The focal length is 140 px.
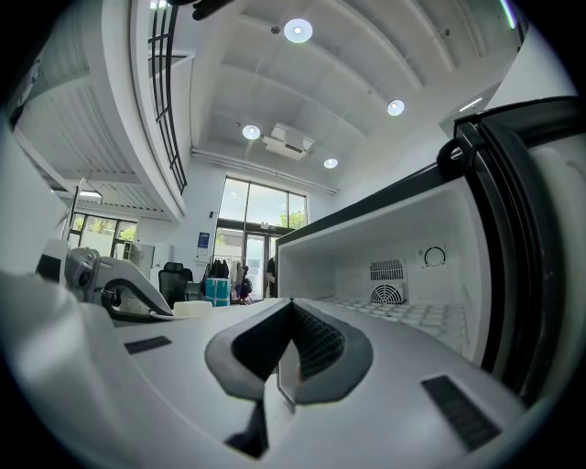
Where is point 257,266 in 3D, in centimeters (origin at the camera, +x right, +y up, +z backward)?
(-114.7, -108.3, -419.9)

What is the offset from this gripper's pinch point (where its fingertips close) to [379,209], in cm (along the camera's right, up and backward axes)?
(10.9, 8.0, -4.3)

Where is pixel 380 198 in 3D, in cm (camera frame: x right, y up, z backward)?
(10.4, 4.0, -14.9)

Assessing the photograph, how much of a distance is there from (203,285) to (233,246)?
1392 millimetres

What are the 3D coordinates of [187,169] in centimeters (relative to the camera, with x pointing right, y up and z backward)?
(-332.8, 195.1, -345.9)

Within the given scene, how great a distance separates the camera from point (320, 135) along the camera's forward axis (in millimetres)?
4147

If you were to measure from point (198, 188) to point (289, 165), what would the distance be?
11.030 feet

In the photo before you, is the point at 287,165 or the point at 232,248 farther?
the point at 287,165

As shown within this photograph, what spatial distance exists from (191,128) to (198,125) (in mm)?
212

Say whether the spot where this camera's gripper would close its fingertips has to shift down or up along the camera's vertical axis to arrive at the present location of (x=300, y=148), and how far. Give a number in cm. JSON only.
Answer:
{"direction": "up", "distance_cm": 257.3}

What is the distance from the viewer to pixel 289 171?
501.7 cm

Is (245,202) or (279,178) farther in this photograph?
(279,178)

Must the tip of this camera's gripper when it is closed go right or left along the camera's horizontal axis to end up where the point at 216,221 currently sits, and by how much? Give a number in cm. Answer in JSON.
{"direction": "left", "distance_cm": 229.3}

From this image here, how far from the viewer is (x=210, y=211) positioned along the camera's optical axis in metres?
3.747

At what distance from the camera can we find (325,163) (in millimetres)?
4634

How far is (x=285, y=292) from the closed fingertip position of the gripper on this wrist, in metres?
0.258

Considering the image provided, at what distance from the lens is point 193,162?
146.77 inches

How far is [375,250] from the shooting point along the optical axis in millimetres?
331

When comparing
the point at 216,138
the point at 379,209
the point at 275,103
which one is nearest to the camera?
the point at 379,209

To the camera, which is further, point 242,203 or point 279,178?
point 279,178

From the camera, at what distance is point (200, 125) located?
10.103 feet

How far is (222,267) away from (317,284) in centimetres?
366.9

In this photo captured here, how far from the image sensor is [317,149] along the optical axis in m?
4.728

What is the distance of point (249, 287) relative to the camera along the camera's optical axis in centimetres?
364.3

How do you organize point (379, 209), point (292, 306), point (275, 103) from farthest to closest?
1. point (275, 103)
2. point (379, 209)
3. point (292, 306)

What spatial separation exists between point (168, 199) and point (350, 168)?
5897 millimetres

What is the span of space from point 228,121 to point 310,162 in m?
3.441
